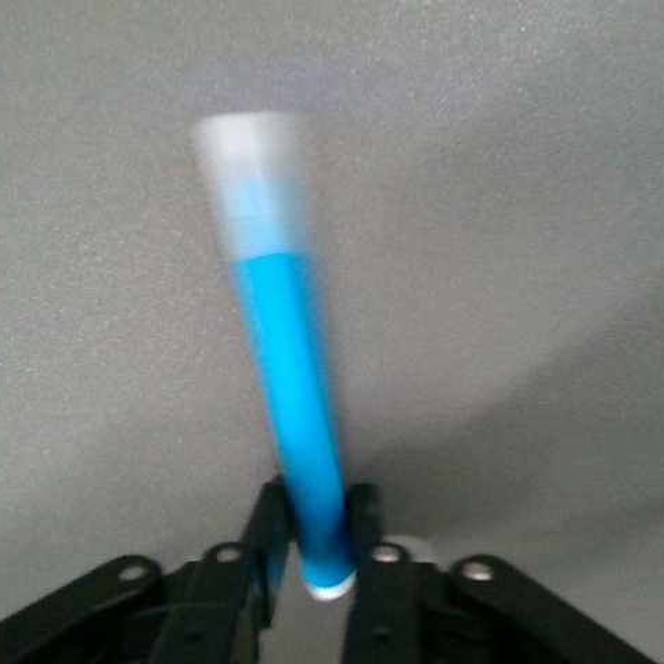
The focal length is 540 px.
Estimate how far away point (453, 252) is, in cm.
14.2
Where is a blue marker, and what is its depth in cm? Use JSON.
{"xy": [285, 375], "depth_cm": 13.9}
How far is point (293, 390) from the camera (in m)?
0.140
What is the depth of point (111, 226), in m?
0.146
